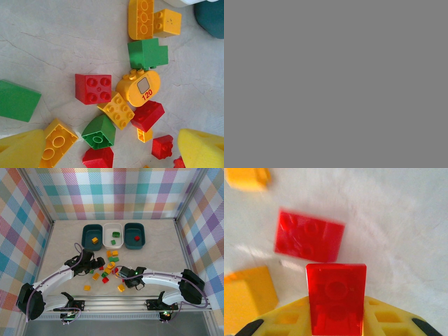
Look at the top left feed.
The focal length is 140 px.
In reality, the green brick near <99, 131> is 41 millimetres wide.
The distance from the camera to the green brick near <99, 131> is 166 millimetres.
